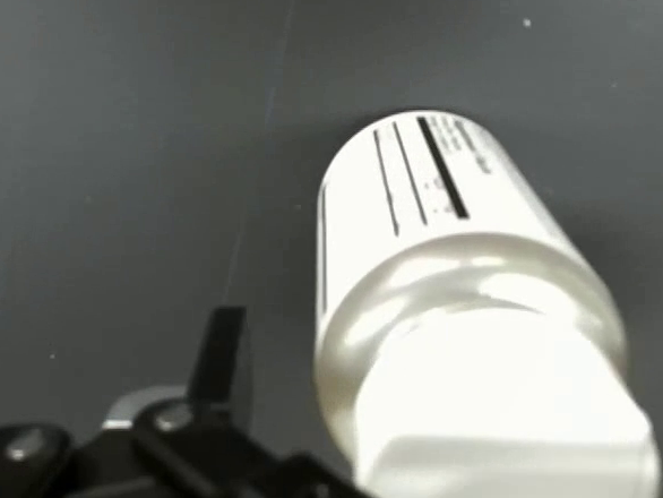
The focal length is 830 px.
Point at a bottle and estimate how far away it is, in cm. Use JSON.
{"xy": [487, 423], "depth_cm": 10.6}
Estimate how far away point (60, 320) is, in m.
0.220
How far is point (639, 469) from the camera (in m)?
0.104
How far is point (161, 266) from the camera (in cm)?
21.4
